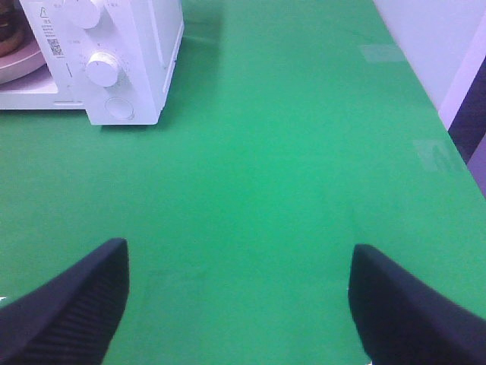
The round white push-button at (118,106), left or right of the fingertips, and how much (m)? left 0.154 meters
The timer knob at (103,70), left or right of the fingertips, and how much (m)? left 0.154 meters
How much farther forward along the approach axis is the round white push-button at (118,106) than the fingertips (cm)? roughly 39.4 centimeters
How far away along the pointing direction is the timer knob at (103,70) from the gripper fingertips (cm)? roughly 35.4 centimeters
